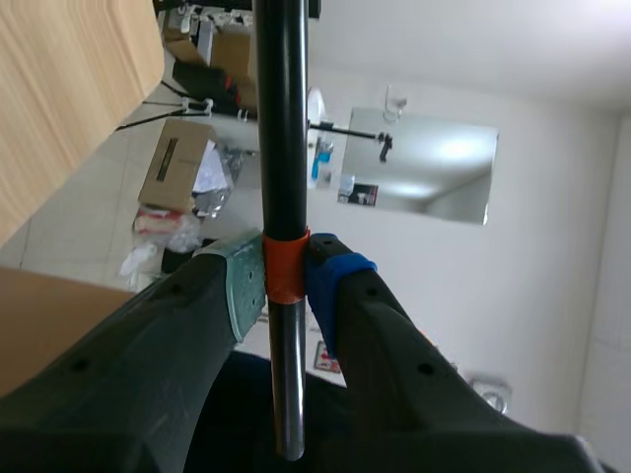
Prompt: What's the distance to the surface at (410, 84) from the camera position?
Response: 240.6 cm.

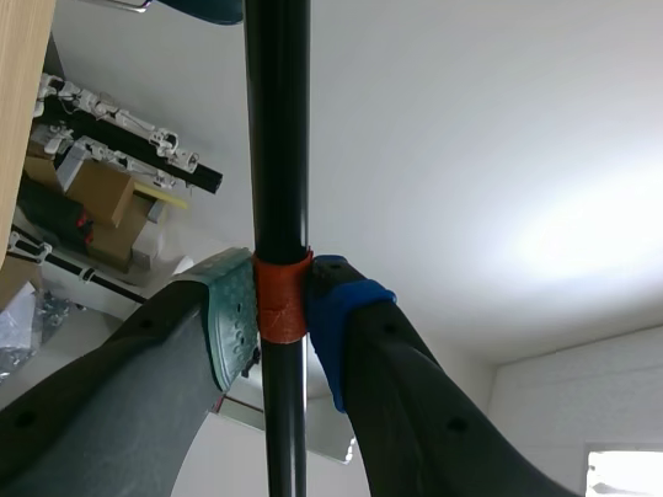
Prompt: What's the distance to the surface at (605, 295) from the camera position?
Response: 188.0 cm.

